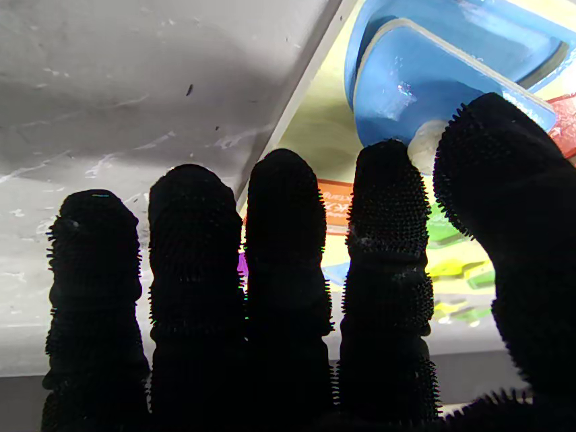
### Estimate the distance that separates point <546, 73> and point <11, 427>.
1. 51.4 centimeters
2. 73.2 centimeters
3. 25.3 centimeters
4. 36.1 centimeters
1

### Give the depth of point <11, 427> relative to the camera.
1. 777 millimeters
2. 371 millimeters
2

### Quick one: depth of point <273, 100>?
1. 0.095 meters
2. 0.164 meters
1

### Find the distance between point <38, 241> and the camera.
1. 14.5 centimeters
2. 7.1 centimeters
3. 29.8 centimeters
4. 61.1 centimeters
1

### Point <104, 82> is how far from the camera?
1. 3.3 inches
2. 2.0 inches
1

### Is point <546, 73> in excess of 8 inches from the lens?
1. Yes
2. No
2

